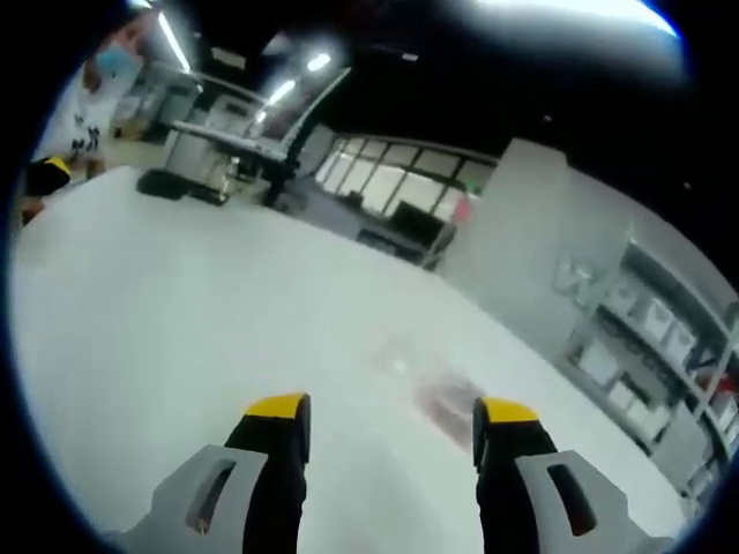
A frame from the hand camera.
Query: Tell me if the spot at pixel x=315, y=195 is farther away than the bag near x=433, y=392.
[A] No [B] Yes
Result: [B] Yes
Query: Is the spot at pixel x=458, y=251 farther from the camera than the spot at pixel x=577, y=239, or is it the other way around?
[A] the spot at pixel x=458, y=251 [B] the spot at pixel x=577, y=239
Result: [A] the spot at pixel x=458, y=251
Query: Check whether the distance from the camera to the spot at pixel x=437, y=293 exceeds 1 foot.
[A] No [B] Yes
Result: [B] Yes
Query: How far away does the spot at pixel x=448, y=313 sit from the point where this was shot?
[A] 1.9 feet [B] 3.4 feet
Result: [A] 1.9 feet
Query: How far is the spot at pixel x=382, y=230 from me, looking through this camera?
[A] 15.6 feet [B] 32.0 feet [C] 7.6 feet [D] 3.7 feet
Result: [C] 7.6 feet
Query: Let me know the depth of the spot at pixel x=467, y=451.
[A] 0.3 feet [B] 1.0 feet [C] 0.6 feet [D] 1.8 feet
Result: [C] 0.6 feet
